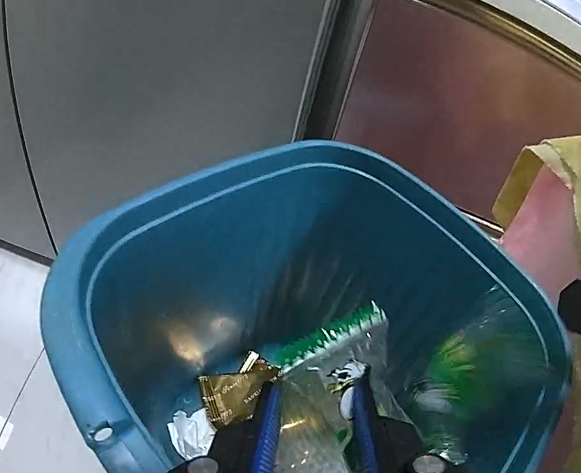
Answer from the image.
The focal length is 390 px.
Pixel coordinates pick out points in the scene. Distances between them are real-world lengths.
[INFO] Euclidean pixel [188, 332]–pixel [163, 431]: 8.2 cm.
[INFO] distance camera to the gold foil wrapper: 28.3 cm.
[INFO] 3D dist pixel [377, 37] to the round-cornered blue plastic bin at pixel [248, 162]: 38.9 cm.
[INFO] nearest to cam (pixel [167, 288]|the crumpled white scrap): Pixel [167, 288].
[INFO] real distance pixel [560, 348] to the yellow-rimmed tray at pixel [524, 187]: Yellow-rimmed tray not found.
